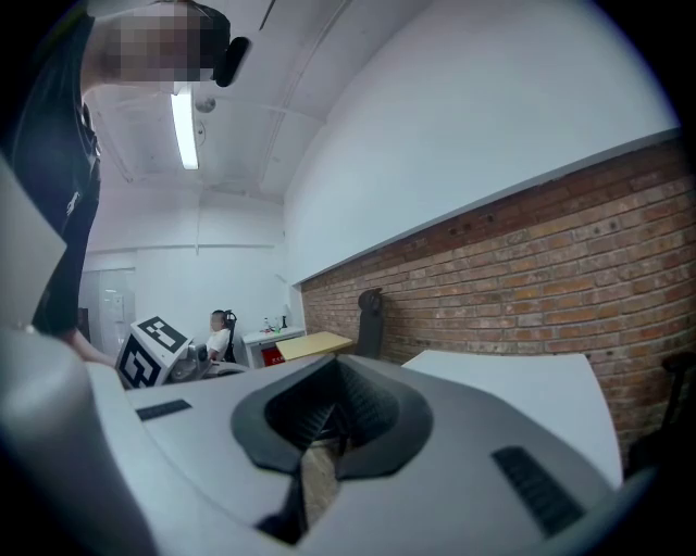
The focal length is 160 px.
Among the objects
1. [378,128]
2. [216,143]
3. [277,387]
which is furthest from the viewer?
[216,143]

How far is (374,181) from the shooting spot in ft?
3.134

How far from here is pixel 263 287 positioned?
89.24 inches

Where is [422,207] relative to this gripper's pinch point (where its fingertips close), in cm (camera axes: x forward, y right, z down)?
(61.0, 38.1, -38.7)

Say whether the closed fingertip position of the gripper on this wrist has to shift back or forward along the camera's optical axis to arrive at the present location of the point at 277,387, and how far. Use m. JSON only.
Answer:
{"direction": "back", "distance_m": 0.042}

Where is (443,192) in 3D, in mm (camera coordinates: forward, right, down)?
(624, 438, -376)

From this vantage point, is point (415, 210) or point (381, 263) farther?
point (381, 263)

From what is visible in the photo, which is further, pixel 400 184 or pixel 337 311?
pixel 337 311

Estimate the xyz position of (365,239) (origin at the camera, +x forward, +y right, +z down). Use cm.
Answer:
(106.0, 13.8, -24.8)

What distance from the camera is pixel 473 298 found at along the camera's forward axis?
653 millimetres

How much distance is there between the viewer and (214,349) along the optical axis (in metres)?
1.360

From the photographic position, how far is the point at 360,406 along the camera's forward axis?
3.08 inches

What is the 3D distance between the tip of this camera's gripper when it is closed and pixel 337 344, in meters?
1.298

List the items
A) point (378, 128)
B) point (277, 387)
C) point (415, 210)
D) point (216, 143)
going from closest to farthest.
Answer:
point (277, 387) < point (415, 210) < point (378, 128) < point (216, 143)

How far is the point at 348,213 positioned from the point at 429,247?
644 mm

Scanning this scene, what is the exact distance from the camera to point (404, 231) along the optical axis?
32.22 inches

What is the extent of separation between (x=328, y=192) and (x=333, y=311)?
3.835ft

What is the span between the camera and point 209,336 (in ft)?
5.577

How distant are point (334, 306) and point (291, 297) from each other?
1.017 m

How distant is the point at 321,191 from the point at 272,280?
149.7 centimetres

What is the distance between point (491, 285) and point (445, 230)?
346mm

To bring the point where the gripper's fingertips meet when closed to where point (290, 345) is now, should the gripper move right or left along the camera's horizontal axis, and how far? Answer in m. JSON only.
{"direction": "left", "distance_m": 0.486}

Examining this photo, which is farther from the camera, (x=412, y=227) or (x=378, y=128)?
(x=378, y=128)

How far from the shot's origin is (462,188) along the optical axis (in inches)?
21.69

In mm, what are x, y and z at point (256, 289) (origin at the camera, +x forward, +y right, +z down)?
(2195, -1271, 177)

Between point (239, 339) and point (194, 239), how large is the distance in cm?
153.7

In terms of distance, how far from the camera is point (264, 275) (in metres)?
2.310
